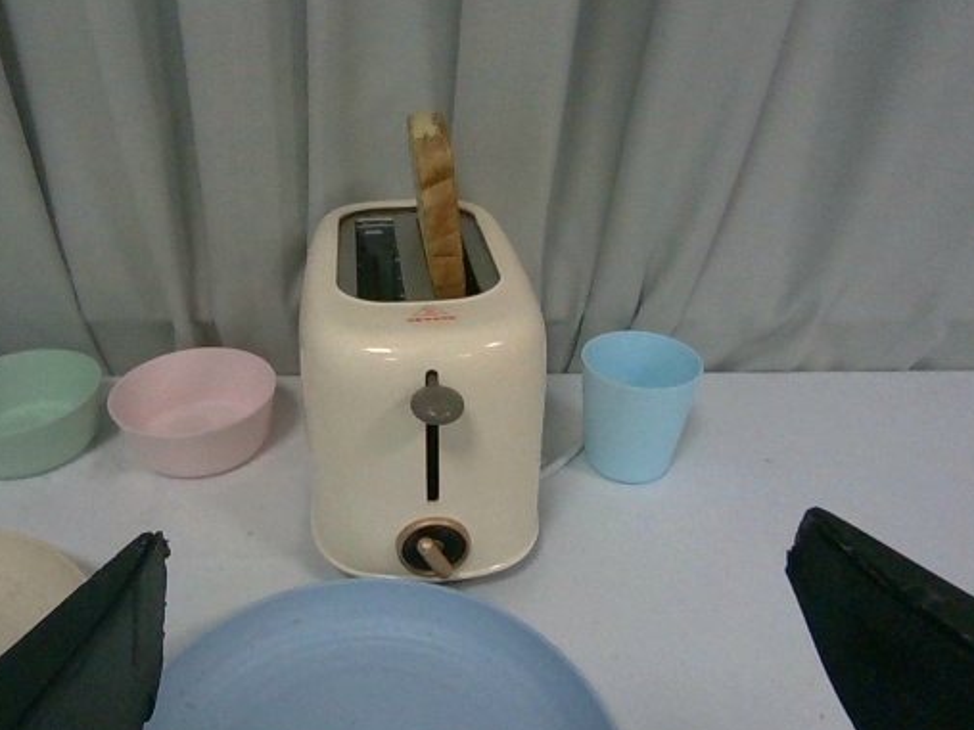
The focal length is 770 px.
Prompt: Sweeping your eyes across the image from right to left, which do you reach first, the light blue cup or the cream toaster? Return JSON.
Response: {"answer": "the light blue cup"}

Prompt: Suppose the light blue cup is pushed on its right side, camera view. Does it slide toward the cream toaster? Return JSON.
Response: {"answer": "yes"}

